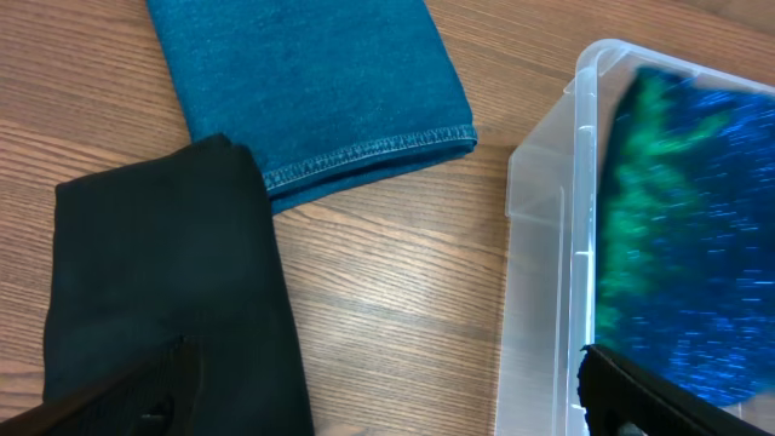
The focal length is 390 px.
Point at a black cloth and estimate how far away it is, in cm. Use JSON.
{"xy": [167, 271], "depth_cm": 24.6}
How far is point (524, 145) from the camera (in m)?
0.349
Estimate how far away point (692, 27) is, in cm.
48.4
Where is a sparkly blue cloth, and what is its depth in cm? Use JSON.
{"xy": [687, 307], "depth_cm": 30.3}
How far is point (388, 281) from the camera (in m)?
0.327
